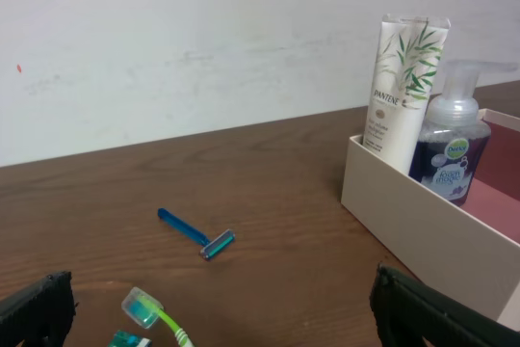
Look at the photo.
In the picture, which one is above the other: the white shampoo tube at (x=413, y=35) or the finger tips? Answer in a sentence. In the picture, the white shampoo tube at (x=413, y=35) is above the finger tips.
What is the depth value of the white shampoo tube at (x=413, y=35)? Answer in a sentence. It's about 260 mm away.
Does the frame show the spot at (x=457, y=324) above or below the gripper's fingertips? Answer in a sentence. The spot at (x=457, y=324) appears below the gripper's fingertips in the frame.
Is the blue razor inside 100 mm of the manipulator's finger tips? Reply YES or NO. NO.
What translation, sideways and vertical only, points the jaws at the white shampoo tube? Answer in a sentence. Shift it 166 mm to the right and 63 mm up.
